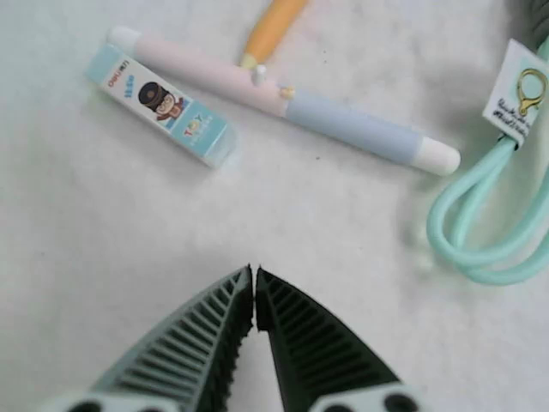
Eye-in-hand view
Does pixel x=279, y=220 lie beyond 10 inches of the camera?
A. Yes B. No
B
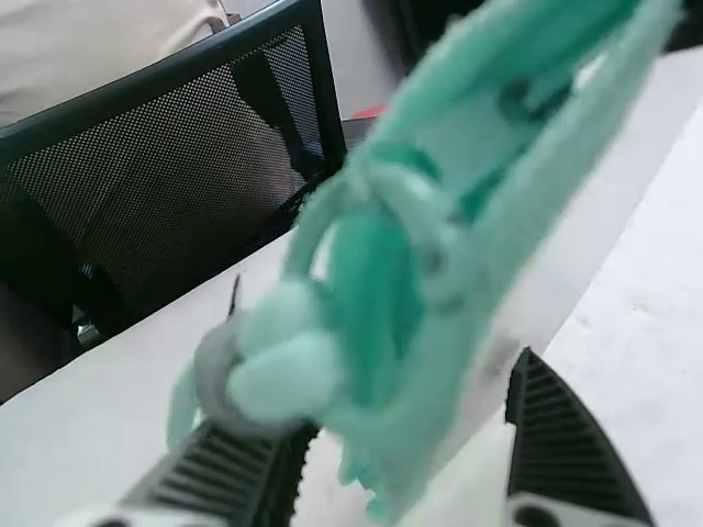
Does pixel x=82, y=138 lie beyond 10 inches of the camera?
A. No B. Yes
B
